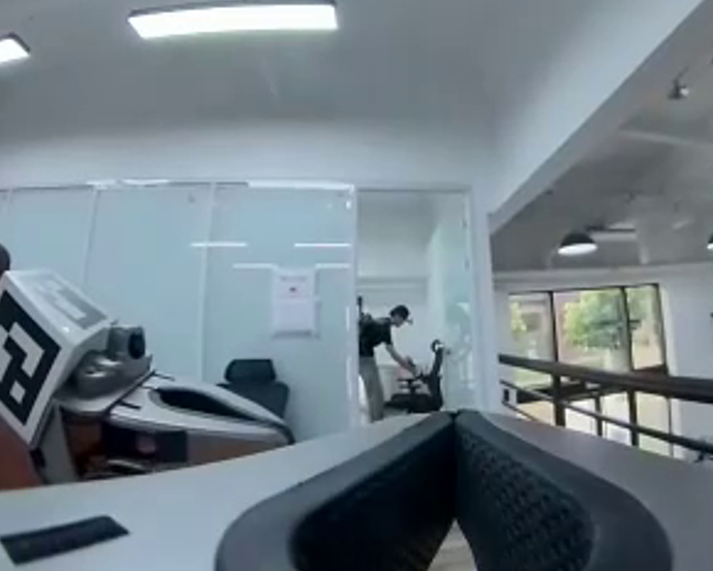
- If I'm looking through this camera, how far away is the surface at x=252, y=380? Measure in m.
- The camera is 2.711 metres from the surface at x=252, y=380.
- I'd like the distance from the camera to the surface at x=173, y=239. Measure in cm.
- 300.9 centimetres from the camera.
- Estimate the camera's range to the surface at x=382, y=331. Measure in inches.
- Somewhere near 177.7 inches.
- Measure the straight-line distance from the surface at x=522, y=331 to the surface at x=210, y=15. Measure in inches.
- The distance is about 246.6 inches.
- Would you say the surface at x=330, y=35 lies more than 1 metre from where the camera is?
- yes
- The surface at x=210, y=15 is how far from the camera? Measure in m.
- The surface at x=210, y=15 sits about 1.792 metres away.
